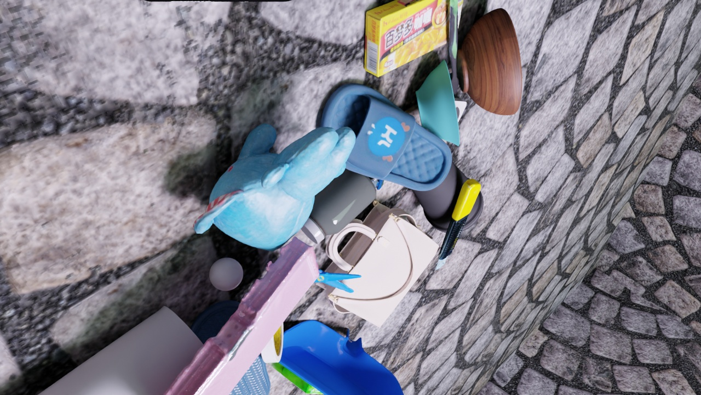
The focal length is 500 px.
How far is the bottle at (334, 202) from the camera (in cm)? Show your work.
Edge pixels: (305, 234), (368, 177)
Real size parallel to the image plane ≈ 11.5 cm
Apparent size = √((368 - 305)² + (234 - 177)²) = 85 px
Distance from the camera = focal length · real size / apparent size = 500 · 11.5 / 85 = 67.6 cm
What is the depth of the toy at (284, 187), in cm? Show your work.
Edge pixels: (196, 233), (353, 133)
Real size parallel to the image plane ≈ 19.7 cm
Apparent size = √((353 - 196)² + (233 - 133)²) = 186 px
Distance from the camera = focal length · real size / apparent size = 500 · 19.7 / 186 = 53.0 cm
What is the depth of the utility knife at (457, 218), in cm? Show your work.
Edge pixels: (474, 179), (436, 269)
Real size parallel to the image plane ≈ 15.9 cm
Apparent size = √((474 - 436)² + (269 - 179)²) = 98 px
Distance from the camera = focal length · real size / apparent size = 500 · 15.9 / 98 = 81.1 cm
